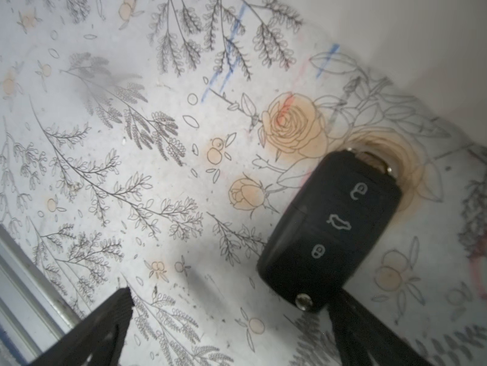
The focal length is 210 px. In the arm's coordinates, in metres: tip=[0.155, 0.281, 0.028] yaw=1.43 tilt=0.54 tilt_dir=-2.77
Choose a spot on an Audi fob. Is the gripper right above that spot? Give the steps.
Audi fob: pixel (339, 212)
Spot straight below the gripper: (240, 283)
Gap right in the image ≈ 0.045 m
Gap up in the image ≈ 0.040 m
Image right, in the arm's axes = (cos(yaw), sin(yaw)) = (cos(1.43), sin(1.43)) = (0.140, 0.990)
Image up, in the arm's axes = (-sin(yaw), cos(yaw)) = (-0.990, 0.140)
Move = gap right × image right + gap up × image up = 0.045 × (0.140, 0.990) + 0.040 × (-0.990, 0.140) = (-0.033, 0.050) m
New position = tip + move = (0.155, 0.281) + (-0.033, 0.050) = (0.122, 0.331) m
Distance to move = √((-0.033)² + 0.050²) = 0.060 m
Lined up (within 0.02 m)? 0.060 ≥ 0.02, so no
